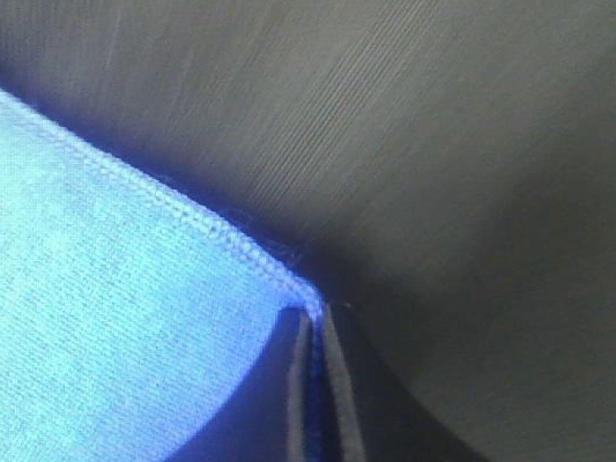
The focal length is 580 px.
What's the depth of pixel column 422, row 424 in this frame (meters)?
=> About 0.078 meters.
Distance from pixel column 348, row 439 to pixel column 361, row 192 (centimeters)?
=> About 7.5 centimeters.
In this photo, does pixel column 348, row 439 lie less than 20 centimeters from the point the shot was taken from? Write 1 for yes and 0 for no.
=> 1
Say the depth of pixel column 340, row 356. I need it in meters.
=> About 0.096 meters.
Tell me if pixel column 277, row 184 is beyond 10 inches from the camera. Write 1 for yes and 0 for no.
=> 0
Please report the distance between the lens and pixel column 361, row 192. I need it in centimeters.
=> About 14.0 centimeters.
